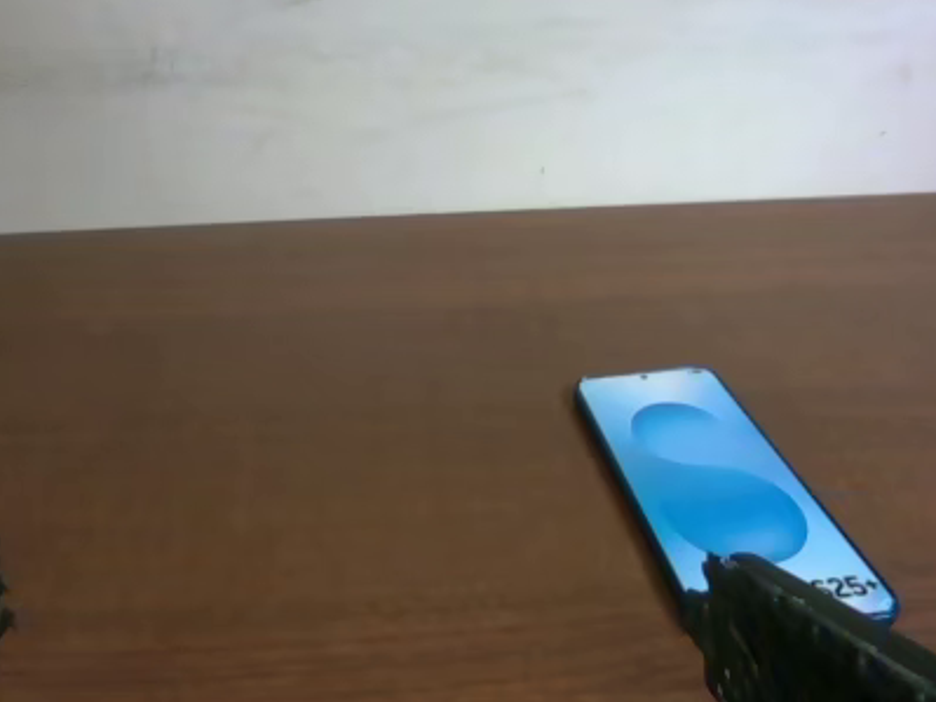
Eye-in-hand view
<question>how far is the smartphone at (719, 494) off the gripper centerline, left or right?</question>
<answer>15.4 centimeters right</answer>
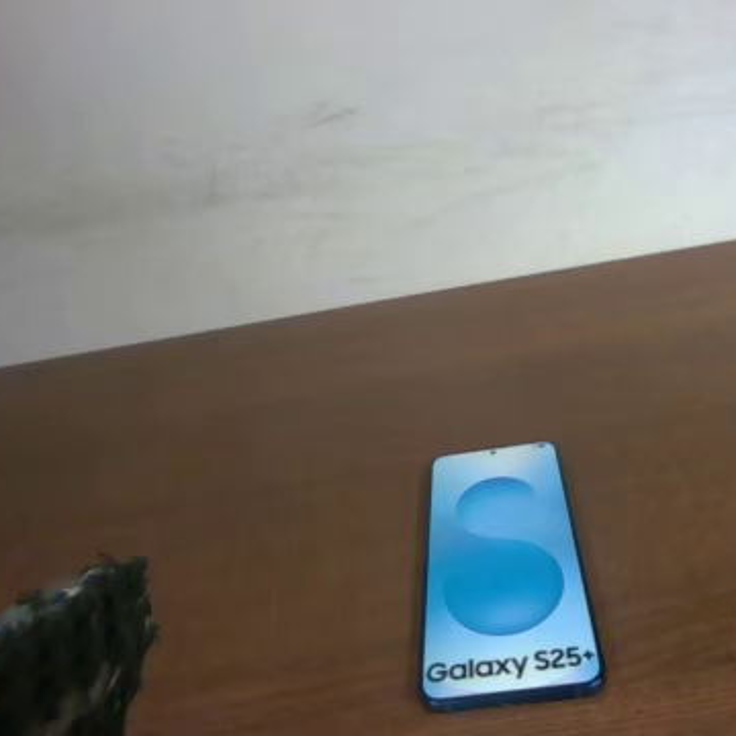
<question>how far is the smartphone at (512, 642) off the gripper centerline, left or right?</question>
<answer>2.0 centimeters right</answer>
